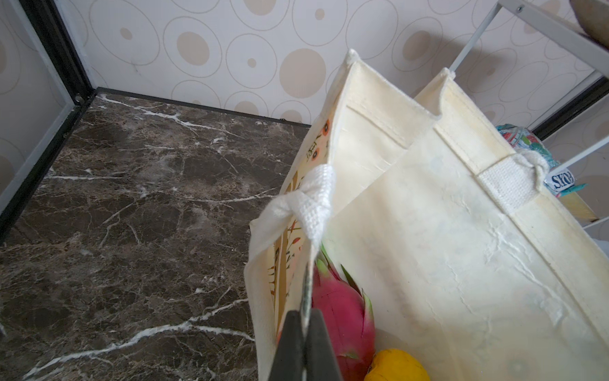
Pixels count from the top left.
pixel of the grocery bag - <440, 235>
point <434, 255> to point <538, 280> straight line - 75 millimetres.
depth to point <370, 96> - 151 millimetres.
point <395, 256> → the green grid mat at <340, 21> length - Can't see any green grid mat.
